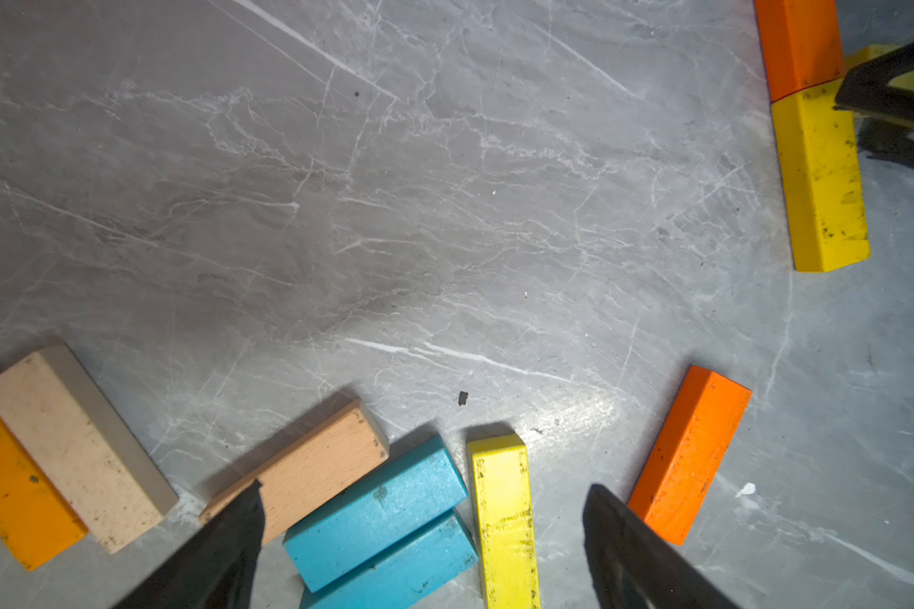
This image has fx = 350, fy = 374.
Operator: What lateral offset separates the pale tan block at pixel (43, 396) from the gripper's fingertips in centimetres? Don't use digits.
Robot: Left by seventeen centimetres.
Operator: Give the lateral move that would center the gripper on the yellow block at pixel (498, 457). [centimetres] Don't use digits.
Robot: Right by four centimetres.
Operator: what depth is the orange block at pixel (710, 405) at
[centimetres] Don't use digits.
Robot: Nineteen centimetres.
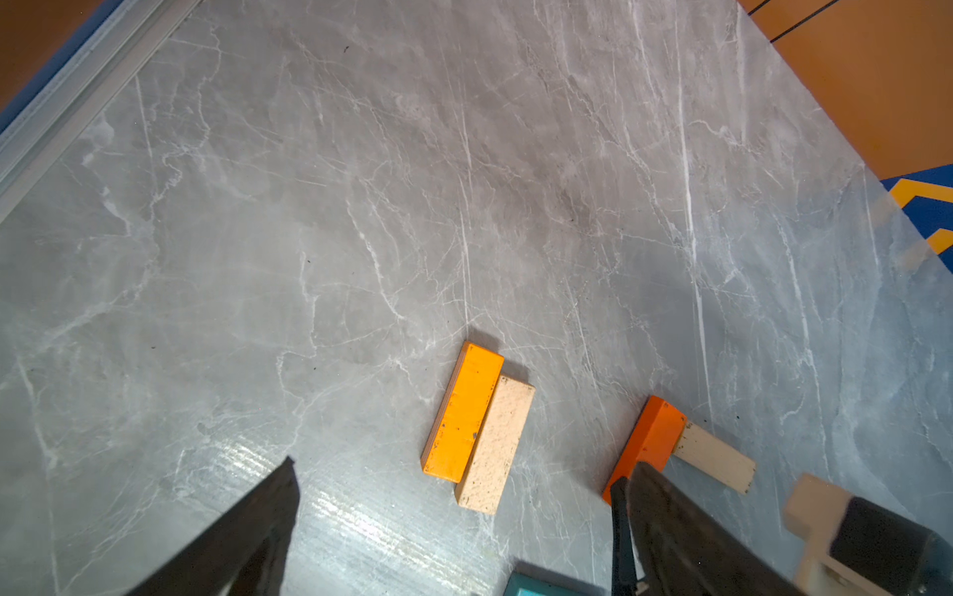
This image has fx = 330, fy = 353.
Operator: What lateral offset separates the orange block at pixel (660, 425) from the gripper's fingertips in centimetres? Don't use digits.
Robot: Right by sixteen centimetres.
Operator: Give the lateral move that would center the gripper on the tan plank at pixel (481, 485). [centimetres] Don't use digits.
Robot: Right by one centimetre.
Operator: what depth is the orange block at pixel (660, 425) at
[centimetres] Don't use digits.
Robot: Twenty-seven centimetres.
